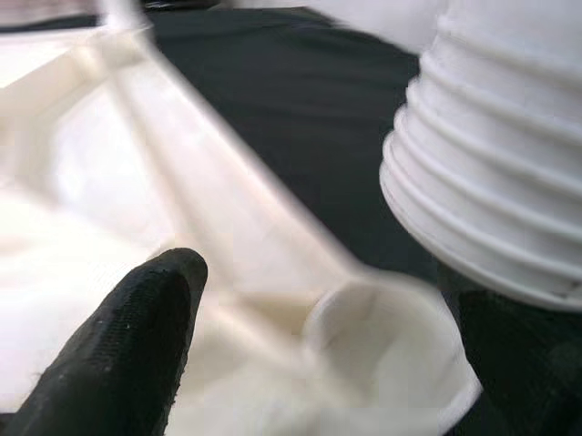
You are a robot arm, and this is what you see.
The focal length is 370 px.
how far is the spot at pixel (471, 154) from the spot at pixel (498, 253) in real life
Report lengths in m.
0.019 m.

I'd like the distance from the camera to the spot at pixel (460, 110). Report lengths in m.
0.063 m.

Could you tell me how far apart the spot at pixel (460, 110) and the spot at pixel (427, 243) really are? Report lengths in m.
0.027 m.

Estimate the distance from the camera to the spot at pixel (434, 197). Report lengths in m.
0.069 m.

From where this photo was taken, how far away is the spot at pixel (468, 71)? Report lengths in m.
0.063 m.

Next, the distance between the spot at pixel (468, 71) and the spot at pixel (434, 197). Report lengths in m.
0.023 m.

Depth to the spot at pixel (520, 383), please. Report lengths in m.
0.068 m.

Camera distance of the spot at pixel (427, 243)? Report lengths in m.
0.076 m.

